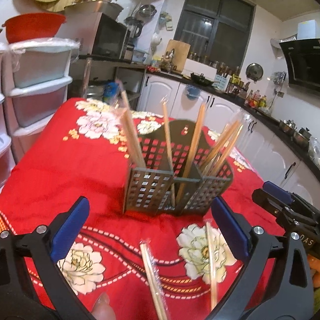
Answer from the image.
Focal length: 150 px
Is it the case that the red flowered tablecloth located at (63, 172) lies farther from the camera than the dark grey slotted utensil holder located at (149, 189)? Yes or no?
yes
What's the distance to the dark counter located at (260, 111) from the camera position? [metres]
Roughly 1.286 m from the viewpoint.
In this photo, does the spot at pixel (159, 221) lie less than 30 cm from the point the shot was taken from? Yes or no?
yes
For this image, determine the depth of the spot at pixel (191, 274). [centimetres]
The spot at pixel (191, 274) sits about 18.6 cm away.
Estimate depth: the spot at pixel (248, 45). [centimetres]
Somewhere near 155.6 cm.
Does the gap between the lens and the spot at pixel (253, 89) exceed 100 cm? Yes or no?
yes
